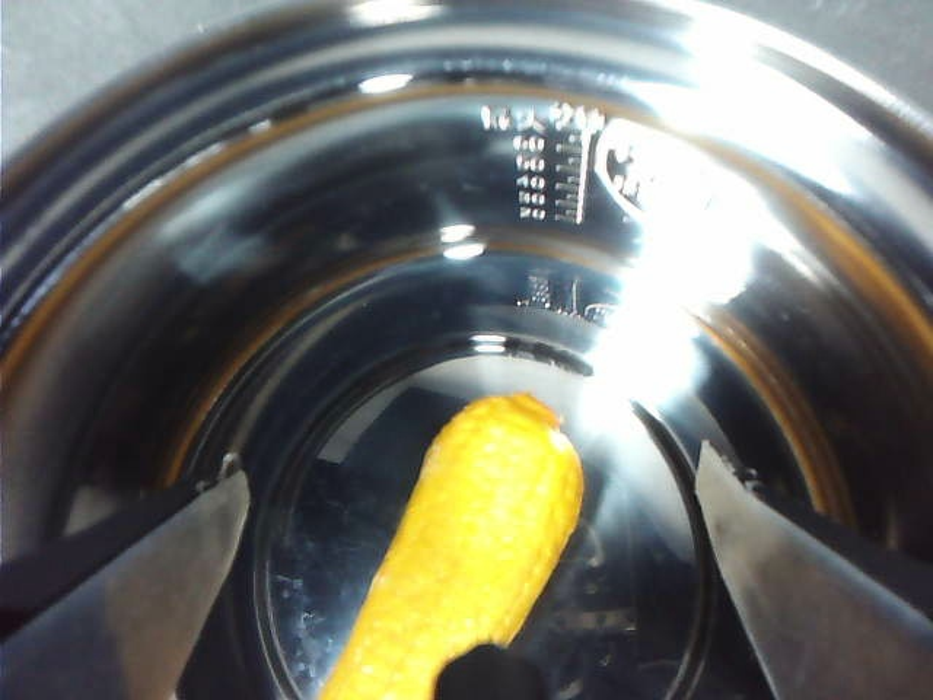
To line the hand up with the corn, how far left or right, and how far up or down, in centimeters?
right: 0.3 centimeters, then down: 1.8 centimeters
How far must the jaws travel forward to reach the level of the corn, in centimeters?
1.0 centimeters
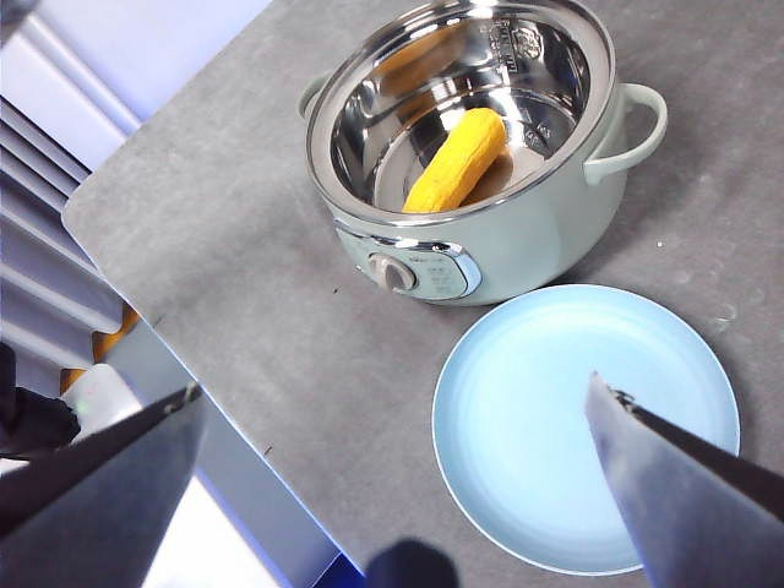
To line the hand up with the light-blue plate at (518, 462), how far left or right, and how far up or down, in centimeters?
right: 8.4 centimeters, then down: 18.2 centimeters
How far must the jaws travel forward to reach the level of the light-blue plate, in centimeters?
20.7 centimeters
